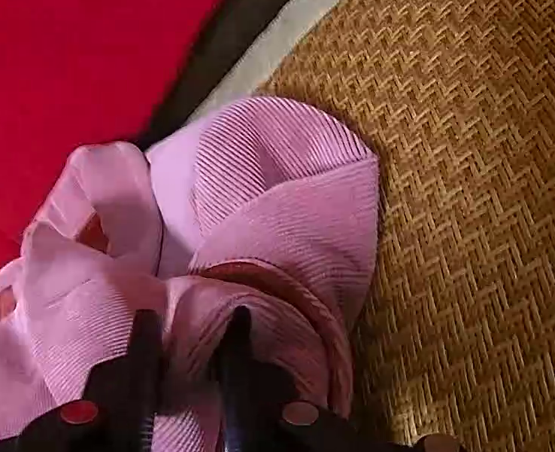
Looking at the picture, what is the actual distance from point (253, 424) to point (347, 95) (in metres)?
0.143

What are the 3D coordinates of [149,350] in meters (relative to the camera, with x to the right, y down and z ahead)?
(-0.029, 0.029, 0.104)

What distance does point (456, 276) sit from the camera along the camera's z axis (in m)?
0.142

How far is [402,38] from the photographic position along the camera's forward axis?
167 mm

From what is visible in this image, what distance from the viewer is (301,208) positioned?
0.171 m

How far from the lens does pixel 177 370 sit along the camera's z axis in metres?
0.112

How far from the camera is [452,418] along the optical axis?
13.4cm

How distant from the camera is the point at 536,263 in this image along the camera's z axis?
0.121m

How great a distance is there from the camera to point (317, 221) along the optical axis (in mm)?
169

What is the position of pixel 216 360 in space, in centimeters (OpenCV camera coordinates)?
(-1.4, 3.3, 11.1)

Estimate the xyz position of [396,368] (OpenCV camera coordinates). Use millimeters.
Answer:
(43, 49, 154)

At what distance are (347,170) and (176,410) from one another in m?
0.104

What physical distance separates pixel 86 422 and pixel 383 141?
0.139 metres

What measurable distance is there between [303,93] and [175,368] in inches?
5.59

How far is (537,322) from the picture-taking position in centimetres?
11.9

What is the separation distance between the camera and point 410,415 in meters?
0.146

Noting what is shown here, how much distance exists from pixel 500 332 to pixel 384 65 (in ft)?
0.353

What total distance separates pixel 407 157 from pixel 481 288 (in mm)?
54
